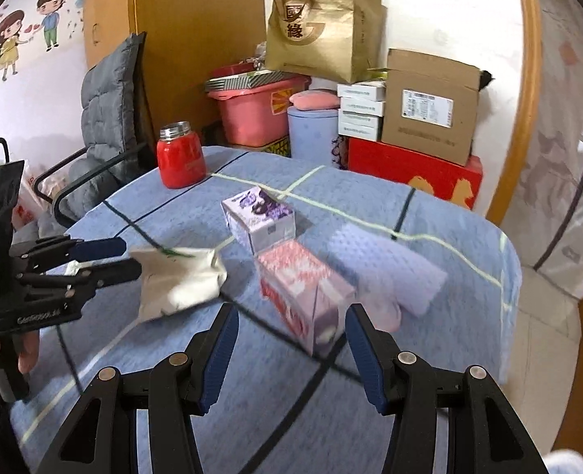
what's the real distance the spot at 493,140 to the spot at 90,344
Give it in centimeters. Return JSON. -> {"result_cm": 96.4}
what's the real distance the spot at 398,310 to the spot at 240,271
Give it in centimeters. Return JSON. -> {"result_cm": 14.8}
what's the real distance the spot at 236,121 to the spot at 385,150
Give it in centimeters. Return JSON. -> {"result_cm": 46.5}
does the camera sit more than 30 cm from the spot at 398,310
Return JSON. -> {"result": false}
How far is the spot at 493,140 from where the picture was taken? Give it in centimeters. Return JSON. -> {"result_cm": 53.4}
